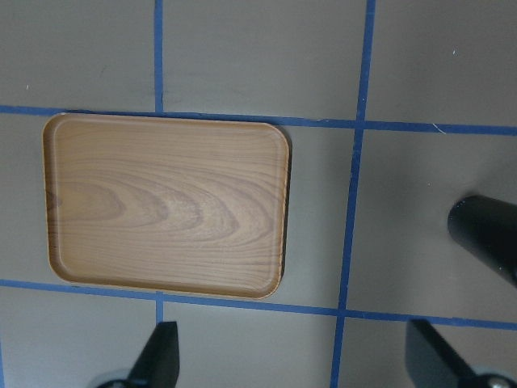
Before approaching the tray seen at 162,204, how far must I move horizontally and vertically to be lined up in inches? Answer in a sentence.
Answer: You'd go 5.6 in to the left and 0.4 in up.
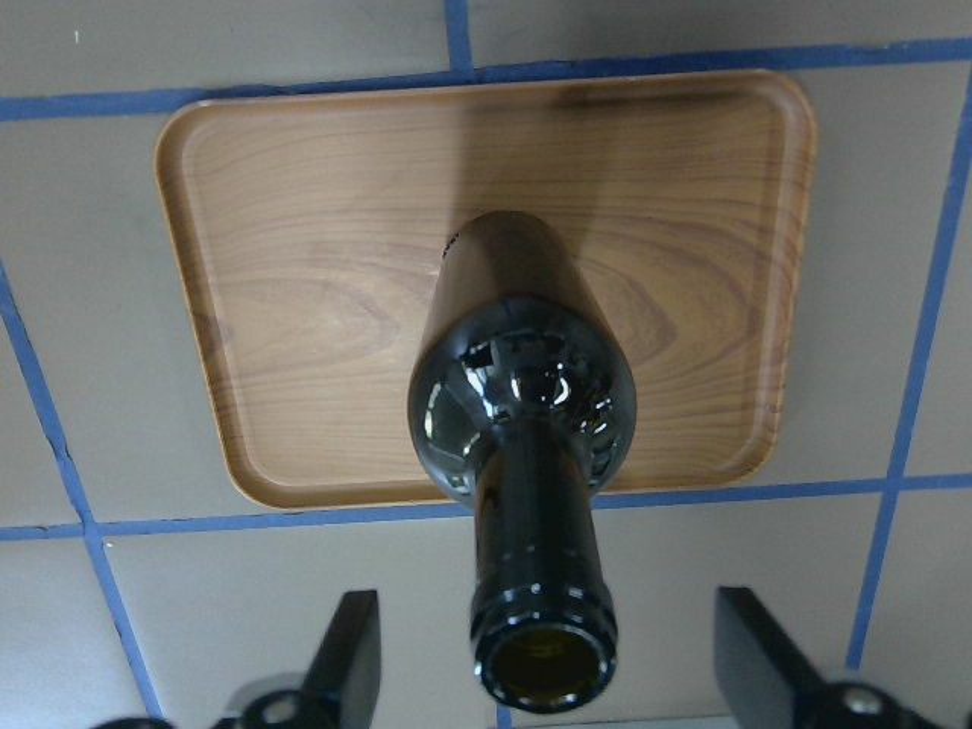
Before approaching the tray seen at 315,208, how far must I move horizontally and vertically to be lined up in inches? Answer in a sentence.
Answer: You'd go 4.0 in to the left and 4.5 in up.
